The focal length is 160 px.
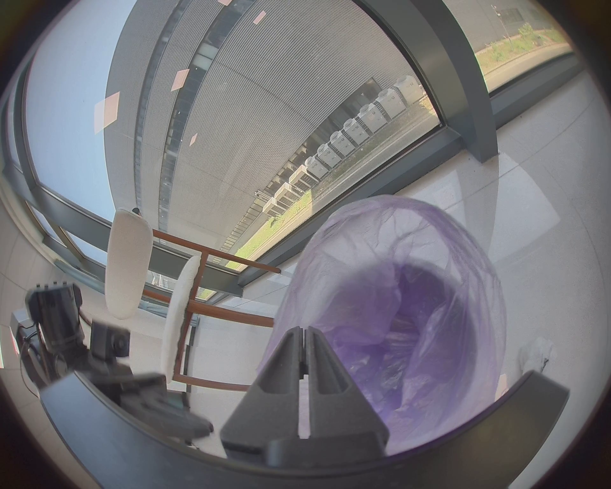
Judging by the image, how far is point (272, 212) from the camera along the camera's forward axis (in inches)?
28.00

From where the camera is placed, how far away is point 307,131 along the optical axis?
424 millimetres

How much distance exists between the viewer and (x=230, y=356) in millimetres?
1023

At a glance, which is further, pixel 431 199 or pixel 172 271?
pixel 172 271

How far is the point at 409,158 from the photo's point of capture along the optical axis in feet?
1.323

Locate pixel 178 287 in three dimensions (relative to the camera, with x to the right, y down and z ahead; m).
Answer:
(-0.295, 0.099, 0.328)

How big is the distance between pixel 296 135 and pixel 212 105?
263mm

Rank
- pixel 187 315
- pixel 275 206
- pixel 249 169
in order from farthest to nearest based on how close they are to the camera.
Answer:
pixel 275 206 → pixel 249 169 → pixel 187 315

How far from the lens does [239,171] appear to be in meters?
0.544

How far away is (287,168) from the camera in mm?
534

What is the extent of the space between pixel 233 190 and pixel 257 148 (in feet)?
0.729

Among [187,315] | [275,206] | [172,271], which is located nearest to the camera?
[187,315]

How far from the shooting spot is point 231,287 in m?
1.149

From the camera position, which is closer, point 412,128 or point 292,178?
point 412,128

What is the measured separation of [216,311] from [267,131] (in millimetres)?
507

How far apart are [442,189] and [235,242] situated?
96.7cm

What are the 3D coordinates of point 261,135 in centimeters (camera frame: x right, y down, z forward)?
(-12.7, -33.3, 43.5)

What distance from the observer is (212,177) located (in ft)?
1.859

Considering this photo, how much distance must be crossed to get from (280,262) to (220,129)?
637 millimetres

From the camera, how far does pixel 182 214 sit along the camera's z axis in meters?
0.747

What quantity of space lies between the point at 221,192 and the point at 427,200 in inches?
28.89

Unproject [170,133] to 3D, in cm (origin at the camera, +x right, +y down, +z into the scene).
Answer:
(-45.4, -38.0, 39.7)

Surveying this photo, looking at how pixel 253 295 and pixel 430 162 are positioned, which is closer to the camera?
pixel 430 162
